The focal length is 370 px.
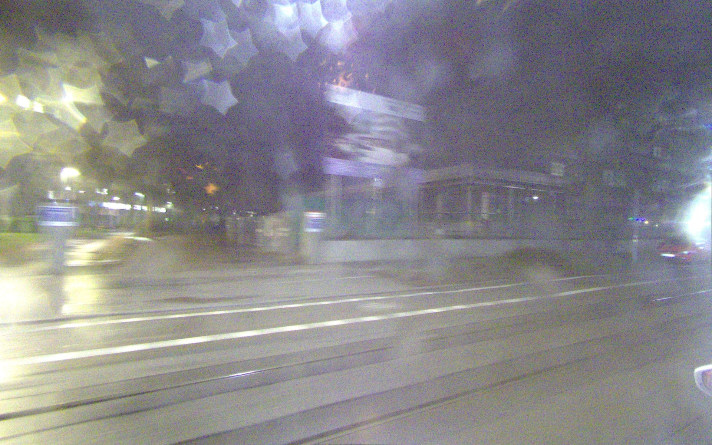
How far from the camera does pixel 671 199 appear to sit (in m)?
49.7

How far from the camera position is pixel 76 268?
1011 cm

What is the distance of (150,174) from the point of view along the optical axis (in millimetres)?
35197

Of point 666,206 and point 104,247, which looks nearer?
point 104,247

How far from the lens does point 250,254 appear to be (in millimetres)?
15514

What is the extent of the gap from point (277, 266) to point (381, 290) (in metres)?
4.39

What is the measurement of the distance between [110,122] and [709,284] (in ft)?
95.0

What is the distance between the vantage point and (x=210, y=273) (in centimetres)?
1060

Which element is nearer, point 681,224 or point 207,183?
point 681,224

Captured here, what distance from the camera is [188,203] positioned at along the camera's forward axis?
2303 inches

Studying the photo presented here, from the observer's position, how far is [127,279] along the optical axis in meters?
9.19

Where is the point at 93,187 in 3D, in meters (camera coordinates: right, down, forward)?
(-33.33, -4.54, 45.91)

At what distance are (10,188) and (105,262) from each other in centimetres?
5673

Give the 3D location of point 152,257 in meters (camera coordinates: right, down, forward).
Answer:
(-7.78, 1.16, 13.79)

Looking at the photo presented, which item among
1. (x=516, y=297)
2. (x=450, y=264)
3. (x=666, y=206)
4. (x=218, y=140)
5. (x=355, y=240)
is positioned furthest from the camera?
(x=666, y=206)

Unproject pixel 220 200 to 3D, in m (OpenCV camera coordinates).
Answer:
(-25.57, -4.39, 67.71)

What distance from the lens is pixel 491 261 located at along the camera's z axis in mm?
12887

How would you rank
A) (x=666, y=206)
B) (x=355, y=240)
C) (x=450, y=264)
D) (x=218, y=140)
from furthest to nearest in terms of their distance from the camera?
(x=666, y=206), (x=218, y=140), (x=355, y=240), (x=450, y=264)

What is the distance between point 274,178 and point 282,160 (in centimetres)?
223

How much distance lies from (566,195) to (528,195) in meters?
3.66

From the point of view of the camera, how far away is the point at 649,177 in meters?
21.3

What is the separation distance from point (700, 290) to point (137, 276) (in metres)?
14.0

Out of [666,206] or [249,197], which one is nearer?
[249,197]
